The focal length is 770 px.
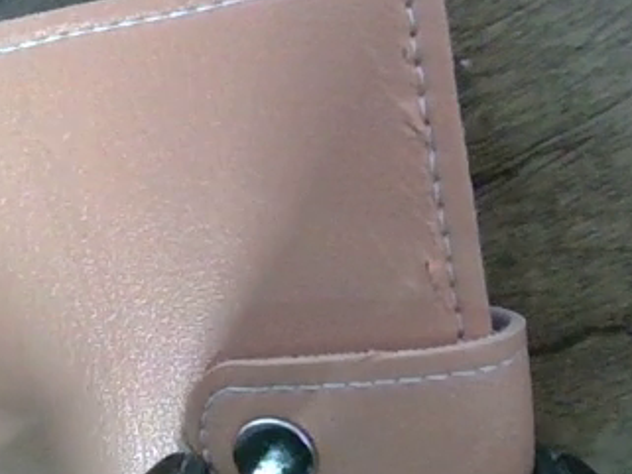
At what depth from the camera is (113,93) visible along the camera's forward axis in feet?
0.283

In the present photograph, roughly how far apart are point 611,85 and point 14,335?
3.08 inches

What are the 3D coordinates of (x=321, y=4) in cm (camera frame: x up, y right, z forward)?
(2.4, 0.1, 7.8)

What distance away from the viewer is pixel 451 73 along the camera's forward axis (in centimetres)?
7.7

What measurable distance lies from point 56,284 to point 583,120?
2.57 inches

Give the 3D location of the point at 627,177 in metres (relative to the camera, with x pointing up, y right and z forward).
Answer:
(0.007, 0.036, 0.086)

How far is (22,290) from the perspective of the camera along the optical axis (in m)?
0.097

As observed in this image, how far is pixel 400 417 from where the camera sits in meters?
0.083

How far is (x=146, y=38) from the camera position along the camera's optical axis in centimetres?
8.4

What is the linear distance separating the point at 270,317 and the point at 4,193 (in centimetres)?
3.6

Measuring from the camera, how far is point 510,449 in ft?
0.272

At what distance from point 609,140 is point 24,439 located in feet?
0.271

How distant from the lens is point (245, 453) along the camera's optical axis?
8.7 cm

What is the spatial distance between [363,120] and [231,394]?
0.111 feet

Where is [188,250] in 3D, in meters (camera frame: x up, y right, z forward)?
(-0.002, -0.014, 0.088)

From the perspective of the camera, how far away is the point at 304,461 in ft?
0.281

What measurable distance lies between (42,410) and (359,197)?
0.168 feet

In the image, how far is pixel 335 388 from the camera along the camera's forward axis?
0.276 ft
